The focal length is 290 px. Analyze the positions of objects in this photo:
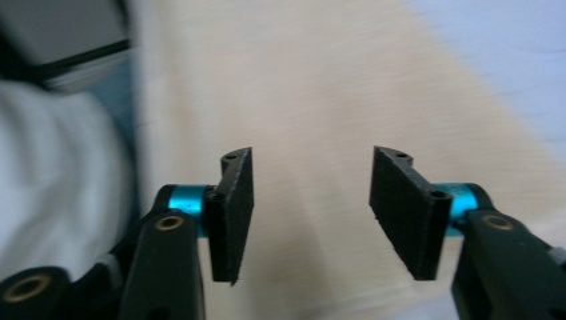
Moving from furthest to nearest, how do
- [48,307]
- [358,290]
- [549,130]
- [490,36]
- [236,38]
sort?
[236,38]
[490,36]
[549,130]
[358,290]
[48,307]

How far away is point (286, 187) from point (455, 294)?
0.402 feet

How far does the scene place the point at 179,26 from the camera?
0.291 meters

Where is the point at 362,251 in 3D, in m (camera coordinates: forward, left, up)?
(0.159, -0.044, -0.050)

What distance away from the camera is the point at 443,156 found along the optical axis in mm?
178

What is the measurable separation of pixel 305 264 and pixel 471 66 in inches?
7.25

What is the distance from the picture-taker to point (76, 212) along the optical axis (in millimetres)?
229

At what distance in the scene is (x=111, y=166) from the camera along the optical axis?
0.264 metres

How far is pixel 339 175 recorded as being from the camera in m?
0.183

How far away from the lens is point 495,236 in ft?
0.204

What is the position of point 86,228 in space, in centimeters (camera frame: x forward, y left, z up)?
(22.6, 15.4, -5.4)

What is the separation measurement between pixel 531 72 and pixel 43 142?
37.5 centimetres

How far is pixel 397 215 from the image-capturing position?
86 millimetres

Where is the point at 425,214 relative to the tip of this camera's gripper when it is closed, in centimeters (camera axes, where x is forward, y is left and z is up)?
(-4.0, -2.7, -0.7)

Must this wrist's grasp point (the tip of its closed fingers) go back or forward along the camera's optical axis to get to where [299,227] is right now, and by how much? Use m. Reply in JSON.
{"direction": "forward", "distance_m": 0.059}

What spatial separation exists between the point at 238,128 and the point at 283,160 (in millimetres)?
46

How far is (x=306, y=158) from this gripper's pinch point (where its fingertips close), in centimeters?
8.1

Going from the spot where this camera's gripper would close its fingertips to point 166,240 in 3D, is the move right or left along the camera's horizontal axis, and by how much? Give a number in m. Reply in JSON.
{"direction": "left", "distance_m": 0.034}

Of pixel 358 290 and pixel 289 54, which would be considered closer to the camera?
pixel 358 290

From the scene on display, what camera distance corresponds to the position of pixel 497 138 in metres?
0.177

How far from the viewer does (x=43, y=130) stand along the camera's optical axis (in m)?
0.248

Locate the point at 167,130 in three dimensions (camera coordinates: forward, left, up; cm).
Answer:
(22.5, 8.9, 2.3)

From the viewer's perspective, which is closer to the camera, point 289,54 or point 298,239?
point 298,239

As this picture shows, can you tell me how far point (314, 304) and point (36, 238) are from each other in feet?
0.655

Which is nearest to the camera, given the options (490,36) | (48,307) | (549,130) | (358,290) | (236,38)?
(48,307)

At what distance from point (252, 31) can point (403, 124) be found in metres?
0.163

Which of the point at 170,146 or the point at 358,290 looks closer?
the point at 358,290
